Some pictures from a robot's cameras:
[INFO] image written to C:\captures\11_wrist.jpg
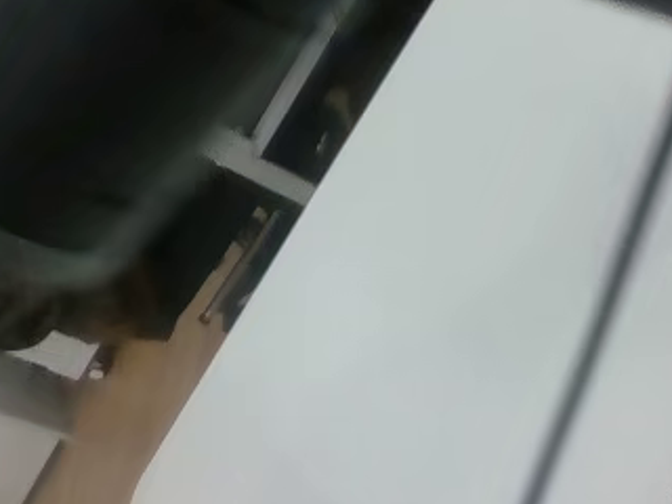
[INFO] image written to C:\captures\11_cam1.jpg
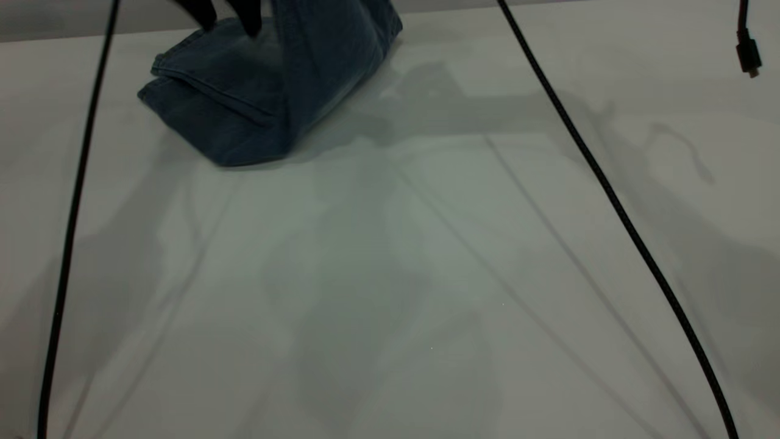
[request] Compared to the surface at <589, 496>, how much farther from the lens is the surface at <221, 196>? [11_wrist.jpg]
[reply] 1.70 m.
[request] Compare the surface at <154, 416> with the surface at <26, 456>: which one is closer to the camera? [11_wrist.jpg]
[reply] The surface at <154, 416>.
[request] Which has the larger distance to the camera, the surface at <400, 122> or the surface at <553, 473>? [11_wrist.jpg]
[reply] The surface at <400, 122>.
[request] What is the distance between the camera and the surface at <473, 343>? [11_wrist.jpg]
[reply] 0.62 m.
